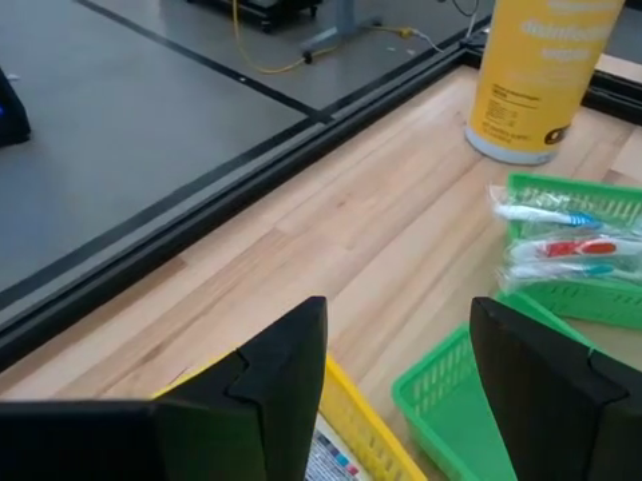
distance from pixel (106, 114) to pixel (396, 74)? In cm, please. Around 149.7 centimetres, point to point.
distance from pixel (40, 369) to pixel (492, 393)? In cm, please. Around 32.2 centimetres, point to point.
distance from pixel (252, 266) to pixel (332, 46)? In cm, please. Around 259.6 centimetres, point to point.
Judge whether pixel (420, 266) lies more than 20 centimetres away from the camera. yep
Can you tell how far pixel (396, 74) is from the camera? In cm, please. Pixel (396, 74) sits about 239.8 centimetres away.
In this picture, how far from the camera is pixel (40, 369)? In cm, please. Roughly 31.1 centimetres from the viewpoint.
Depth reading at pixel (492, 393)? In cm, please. About 8.9 centimetres from the camera.
